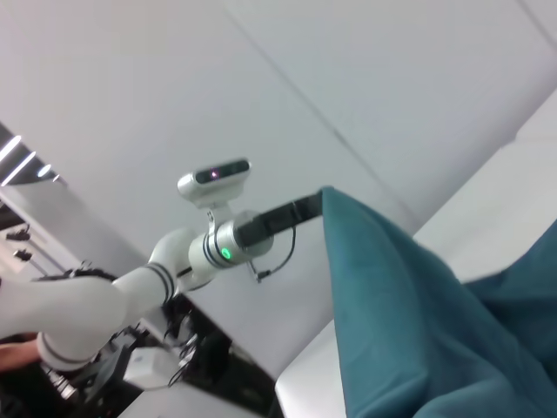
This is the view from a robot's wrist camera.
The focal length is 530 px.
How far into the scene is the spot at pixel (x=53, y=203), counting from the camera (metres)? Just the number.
3.353
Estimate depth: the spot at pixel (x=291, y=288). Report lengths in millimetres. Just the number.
908
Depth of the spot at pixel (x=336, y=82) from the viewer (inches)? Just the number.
35.8
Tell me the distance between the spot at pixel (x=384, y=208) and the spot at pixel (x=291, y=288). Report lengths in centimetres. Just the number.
22.7
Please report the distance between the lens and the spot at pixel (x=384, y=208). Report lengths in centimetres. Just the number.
96.3
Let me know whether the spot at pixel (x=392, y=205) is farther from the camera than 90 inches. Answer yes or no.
no
